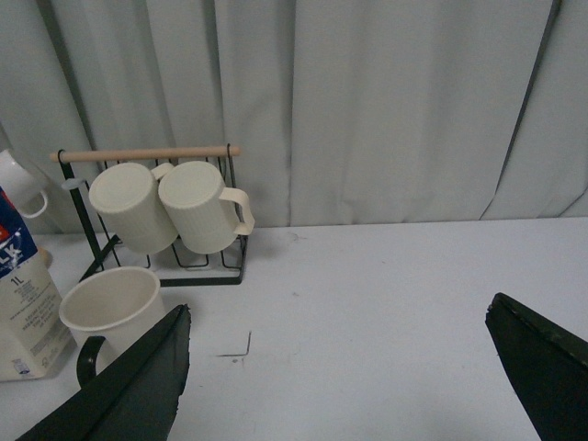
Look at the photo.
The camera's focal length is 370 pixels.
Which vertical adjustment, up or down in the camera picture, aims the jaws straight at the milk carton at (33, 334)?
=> down
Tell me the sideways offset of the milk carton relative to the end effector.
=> 10.3 in left
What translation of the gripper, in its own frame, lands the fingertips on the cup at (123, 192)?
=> 8.0 in left, 4.2 in down, 11.9 in forward
